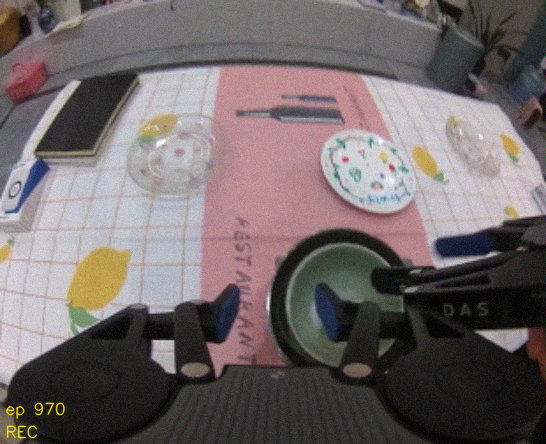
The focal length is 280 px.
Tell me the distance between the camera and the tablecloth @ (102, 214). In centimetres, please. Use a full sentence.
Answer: The camera sees the tablecloth @ (102, 214) at a depth of 31.6 centimetres.
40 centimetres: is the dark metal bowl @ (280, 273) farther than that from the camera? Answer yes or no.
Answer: no
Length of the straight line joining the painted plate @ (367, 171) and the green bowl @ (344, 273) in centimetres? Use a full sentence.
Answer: A string stretched from the painted plate @ (367, 171) to the green bowl @ (344, 273) would measure 21.2 centimetres.
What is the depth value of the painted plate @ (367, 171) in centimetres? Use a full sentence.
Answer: The estimated depth of the painted plate @ (367, 171) from the camera is 37.1 centimetres.
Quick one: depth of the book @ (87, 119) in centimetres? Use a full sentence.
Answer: The distance between the lens and the book @ (87, 119) is 36.3 centimetres.
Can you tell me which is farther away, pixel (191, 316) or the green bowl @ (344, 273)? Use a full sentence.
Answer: Given pixel (191, 316) and the green bowl @ (344, 273), the farther one from the lens is the green bowl @ (344, 273).
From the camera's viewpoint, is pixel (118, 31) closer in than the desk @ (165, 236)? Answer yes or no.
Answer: no
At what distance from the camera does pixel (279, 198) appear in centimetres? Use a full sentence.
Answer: The camera's distance to pixel (279, 198) comes out to 34.5 centimetres.
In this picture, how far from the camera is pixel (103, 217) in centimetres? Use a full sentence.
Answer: The estimated depth of pixel (103, 217) from the camera is 31.3 centimetres.
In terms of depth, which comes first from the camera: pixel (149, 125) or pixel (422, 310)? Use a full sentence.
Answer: Looking at pixel (149, 125) and pixel (422, 310), what sits nearer the lens is pixel (422, 310).
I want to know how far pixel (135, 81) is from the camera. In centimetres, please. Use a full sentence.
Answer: The distance between the lens and pixel (135, 81) is 42.5 centimetres.
